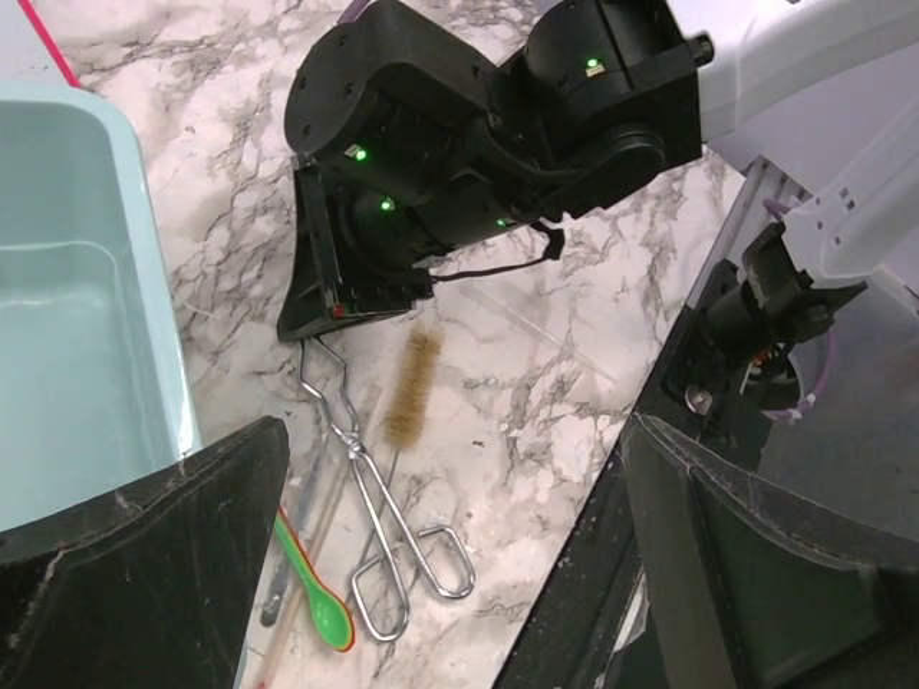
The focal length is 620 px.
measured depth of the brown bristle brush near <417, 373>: 0.463 metres.
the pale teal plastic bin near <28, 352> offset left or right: 0.261 metres left.
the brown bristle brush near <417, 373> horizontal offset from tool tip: 0.044 metres left.
